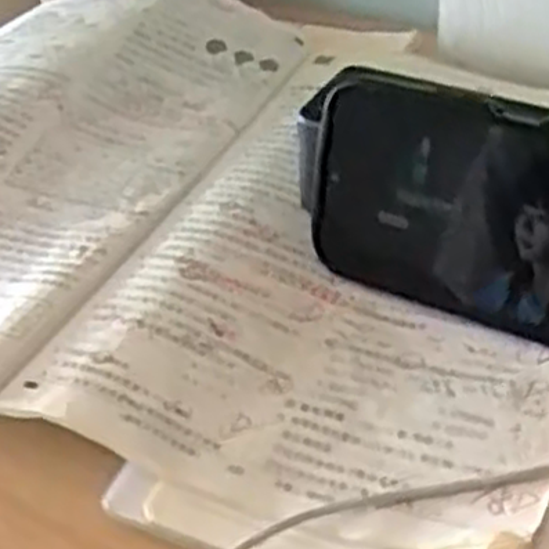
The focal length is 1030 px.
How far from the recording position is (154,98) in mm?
523

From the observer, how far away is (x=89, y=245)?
1.442ft

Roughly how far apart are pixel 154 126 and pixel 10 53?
0.343 feet

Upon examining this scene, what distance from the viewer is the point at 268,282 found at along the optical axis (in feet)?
1.360

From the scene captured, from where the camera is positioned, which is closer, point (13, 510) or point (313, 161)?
point (13, 510)

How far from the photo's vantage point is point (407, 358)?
38.5cm

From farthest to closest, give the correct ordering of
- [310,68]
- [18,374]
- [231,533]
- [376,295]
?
1. [310,68]
2. [376,295]
3. [18,374]
4. [231,533]

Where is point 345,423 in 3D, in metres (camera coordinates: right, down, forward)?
(0.025, 0.053, 0.364)

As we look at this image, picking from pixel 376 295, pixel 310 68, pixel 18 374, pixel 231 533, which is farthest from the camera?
pixel 310 68

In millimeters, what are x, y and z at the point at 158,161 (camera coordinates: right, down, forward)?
(-55, -53, 480)

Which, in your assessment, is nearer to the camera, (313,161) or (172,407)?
(172,407)

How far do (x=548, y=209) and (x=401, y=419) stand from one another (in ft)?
0.297

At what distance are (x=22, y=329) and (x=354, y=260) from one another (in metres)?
0.135

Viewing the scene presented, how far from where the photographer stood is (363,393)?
0.374 meters

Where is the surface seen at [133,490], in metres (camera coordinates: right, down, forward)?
(-0.048, 0.074, 0.350)

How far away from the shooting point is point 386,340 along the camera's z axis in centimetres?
39.4

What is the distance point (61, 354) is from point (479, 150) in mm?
173

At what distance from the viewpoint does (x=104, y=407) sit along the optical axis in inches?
14.35

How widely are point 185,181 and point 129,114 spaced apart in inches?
2.54

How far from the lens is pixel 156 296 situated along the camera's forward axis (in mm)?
408

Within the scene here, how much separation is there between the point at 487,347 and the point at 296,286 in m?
0.080

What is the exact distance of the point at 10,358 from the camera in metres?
0.383
